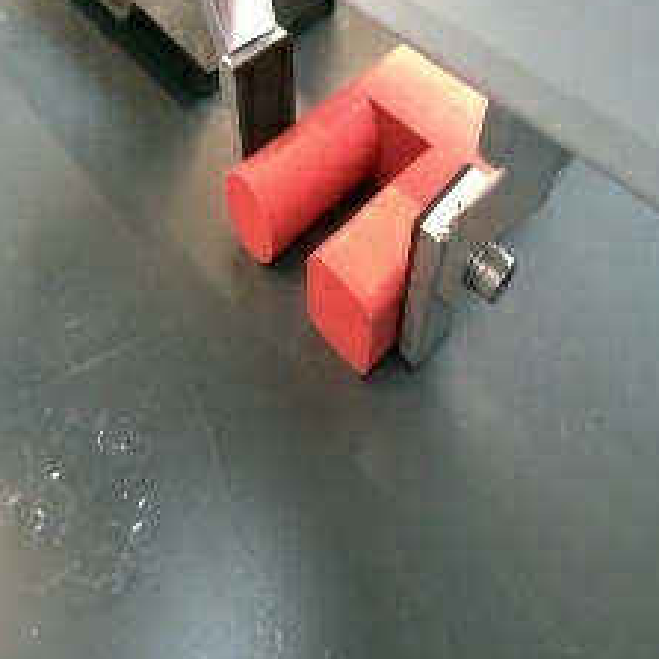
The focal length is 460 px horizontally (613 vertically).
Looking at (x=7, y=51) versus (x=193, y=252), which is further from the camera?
(x=7, y=51)

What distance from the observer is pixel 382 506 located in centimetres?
11.5

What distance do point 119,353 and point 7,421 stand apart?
1.25 inches

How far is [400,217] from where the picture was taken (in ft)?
0.449

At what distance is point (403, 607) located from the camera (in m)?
0.105

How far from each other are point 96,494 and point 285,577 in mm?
51

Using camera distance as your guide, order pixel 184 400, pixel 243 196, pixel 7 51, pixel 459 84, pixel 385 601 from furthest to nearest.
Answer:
pixel 7 51, pixel 459 84, pixel 243 196, pixel 184 400, pixel 385 601

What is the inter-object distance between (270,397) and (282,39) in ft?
0.278

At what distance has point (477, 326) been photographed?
142 millimetres

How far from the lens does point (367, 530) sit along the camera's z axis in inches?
4.43

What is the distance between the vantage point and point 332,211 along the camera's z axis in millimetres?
165

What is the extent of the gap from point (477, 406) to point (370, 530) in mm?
41

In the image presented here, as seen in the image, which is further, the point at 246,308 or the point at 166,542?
the point at 246,308

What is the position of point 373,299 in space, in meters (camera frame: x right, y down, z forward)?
(0.012, -0.006, 0.124)

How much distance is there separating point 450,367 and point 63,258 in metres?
0.126

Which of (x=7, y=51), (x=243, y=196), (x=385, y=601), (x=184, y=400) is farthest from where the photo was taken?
(x=7, y=51)

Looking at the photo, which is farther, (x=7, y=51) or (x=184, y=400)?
(x=7, y=51)

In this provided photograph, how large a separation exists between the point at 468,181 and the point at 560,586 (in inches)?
2.96

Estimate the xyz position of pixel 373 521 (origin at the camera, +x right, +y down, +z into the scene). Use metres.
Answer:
(0.011, 0.036, 0.114)

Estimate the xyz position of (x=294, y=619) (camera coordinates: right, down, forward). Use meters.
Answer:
(-0.008, 0.049, 0.103)

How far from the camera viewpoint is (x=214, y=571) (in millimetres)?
107

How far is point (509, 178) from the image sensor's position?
0.101m

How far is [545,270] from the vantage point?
0.500 feet
